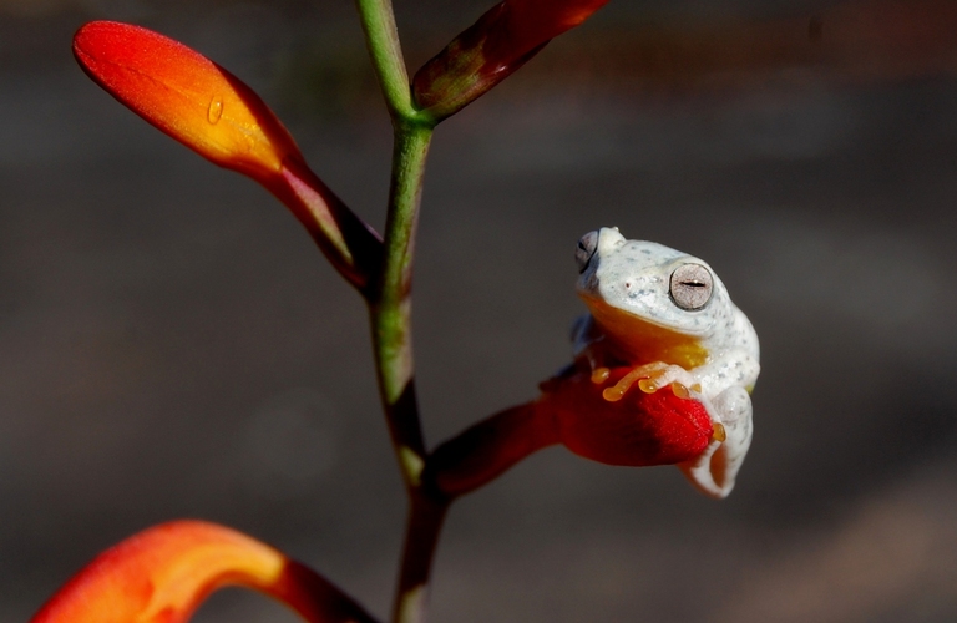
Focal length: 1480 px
Q: Tell me the distance between the red flower at (223,131) and the point at (455,462). Measure in m. Tell me briefly.
A: About 0.036 m.
Q: In three-dimensional space, how far apart are the point at (426,461) and the point at (406,432)? Measure in m. Tell me briefly.
A: ~0.003 m
Q: Depth reading at the red flower at (223,131)? Measure in m. Tell me briefly.
A: Estimated at 0.121 m.
Q: Find the depth of the point at (406,432). Measure in m. Answer in a sentence.
A: The point at (406,432) sits about 0.134 m away.
Q: Estimate the distance from the camera to the point at (607,292). Measure in m. Tell me briefly.
A: Estimated at 0.118 m.
Q: Estimate how far from the lens the point at (455,462) is. Measure in m. Answer in a sentence.
A: I'd estimate 0.133 m.
Q: Estimate how far from the lens the point at (426,461) is. Measure in m. Answer in a sentence.
A: I'd say 0.135 m.
